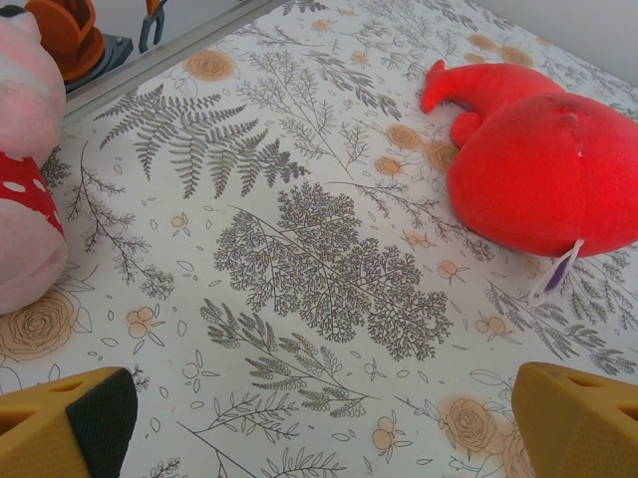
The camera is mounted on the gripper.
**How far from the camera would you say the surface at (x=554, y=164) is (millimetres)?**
217 millimetres

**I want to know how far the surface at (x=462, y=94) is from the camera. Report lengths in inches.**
13.3 inches

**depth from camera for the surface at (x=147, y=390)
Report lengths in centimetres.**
19.9 centimetres

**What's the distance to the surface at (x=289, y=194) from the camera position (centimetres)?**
27.9 centimetres

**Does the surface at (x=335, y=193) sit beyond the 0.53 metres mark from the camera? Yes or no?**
No

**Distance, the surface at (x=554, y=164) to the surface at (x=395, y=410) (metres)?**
0.163 metres

